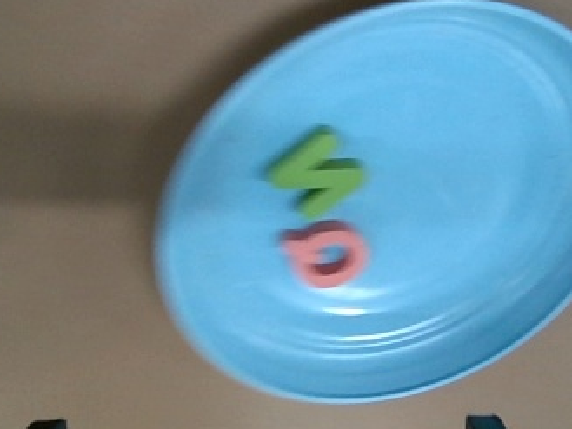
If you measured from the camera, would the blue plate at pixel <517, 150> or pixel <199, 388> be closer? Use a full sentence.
Between pixel <199, 388> and the blue plate at pixel <517, 150>, the nearer to the camera turns out to be the blue plate at pixel <517, 150>.
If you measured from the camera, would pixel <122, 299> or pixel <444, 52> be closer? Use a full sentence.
Between pixel <444, 52> and pixel <122, 299>, the nearer to the camera turns out to be pixel <444, 52>.
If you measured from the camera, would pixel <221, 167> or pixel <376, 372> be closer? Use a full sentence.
Between pixel <376, 372> and pixel <221, 167>, the nearer to the camera turns out to be pixel <221, 167>.
